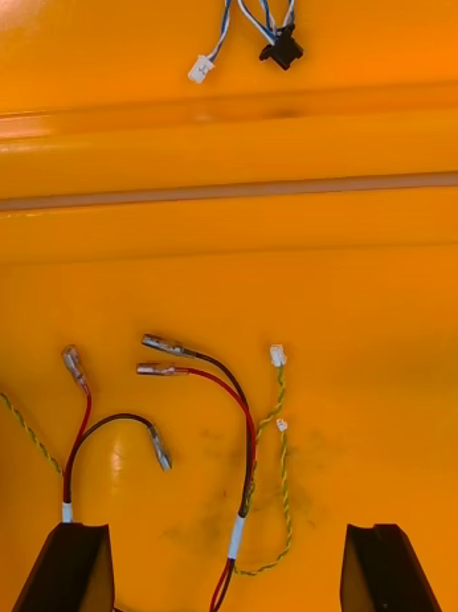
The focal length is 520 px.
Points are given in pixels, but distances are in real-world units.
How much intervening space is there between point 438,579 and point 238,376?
0.153 metres

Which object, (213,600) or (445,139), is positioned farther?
(213,600)

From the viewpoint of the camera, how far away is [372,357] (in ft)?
0.714

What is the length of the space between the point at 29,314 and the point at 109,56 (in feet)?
0.350

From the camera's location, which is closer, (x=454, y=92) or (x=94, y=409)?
(x=454, y=92)

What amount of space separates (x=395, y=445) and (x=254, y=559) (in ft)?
0.307

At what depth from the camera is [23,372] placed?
0.228m

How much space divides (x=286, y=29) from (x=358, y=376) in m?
0.137

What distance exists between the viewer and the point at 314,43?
6.77 inches

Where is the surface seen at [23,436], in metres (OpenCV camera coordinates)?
(-0.095, 0.060, 0.242)

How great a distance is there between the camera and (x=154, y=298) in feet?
0.695

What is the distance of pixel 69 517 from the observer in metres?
0.253

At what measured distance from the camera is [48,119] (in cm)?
17.2

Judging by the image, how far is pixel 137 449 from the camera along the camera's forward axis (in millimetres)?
241

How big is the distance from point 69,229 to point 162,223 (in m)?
0.025

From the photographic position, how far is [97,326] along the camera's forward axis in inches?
8.57

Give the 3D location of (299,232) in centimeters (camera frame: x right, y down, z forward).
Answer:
(1.8, -1.9, 13.3)

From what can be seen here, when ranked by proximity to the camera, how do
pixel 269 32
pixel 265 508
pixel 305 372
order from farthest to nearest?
pixel 265 508
pixel 305 372
pixel 269 32

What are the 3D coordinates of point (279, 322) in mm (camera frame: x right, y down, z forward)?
(21, 7, 213)

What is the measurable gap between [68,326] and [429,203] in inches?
5.95

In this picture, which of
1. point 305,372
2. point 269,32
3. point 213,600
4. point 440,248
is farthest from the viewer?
point 213,600

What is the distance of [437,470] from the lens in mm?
239

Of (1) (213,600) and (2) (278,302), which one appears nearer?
(2) (278,302)
